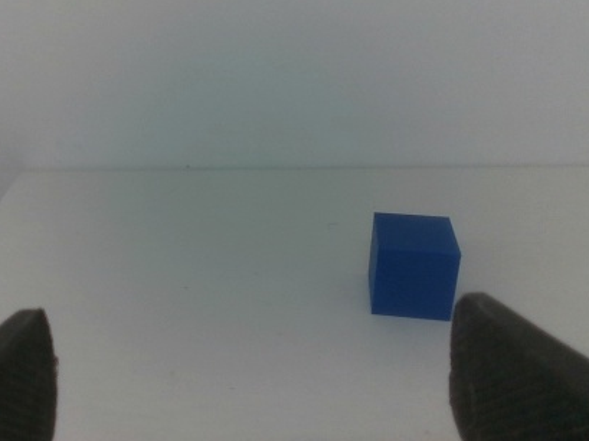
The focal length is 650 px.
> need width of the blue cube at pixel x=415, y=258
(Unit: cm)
about 5.3 cm
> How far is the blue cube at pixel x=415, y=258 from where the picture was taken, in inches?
about 16.0 in
